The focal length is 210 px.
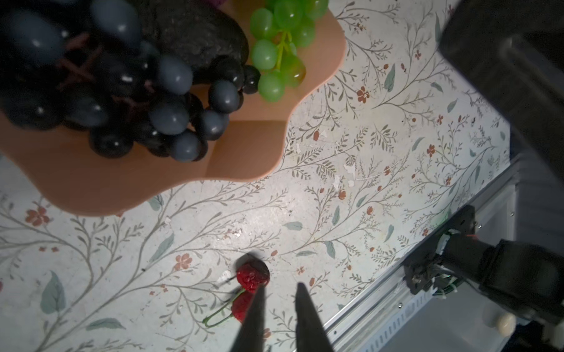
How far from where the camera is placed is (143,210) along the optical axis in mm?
173

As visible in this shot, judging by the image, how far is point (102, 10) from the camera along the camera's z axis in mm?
84

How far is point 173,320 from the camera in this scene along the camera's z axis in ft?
0.65

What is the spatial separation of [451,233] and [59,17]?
19.96 inches

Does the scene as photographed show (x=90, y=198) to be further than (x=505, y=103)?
Yes

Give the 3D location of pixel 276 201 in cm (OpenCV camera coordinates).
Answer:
(-0.7, 2.5, 22.6)

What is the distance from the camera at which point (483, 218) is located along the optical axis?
0.45 metres

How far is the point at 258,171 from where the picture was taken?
140 mm

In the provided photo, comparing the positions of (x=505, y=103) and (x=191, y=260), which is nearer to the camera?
(x=505, y=103)

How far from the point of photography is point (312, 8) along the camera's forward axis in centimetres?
13.4

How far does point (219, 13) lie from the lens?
131 millimetres

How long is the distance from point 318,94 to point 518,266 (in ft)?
1.12

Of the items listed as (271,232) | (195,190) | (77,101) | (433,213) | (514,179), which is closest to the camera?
(77,101)

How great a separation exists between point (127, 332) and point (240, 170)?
173mm

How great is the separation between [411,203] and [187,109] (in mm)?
341

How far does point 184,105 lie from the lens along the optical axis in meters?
0.11

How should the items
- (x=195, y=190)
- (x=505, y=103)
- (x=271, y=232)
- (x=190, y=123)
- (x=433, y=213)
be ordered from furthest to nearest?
(x=433, y=213)
(x=271, y=232)
(x=195, y=190)
(x=190, y=123)
(x=505, y=103)

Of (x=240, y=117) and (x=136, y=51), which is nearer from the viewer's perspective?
(x=136, y=51)

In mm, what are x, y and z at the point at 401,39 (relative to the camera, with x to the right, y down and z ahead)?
(151, -162, 269)

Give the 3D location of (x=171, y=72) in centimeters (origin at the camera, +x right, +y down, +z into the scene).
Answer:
(-5.3, -4.6, 10.0)

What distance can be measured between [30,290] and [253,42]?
230 millimetres

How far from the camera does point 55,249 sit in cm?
15.1

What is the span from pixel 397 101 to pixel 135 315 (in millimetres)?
364
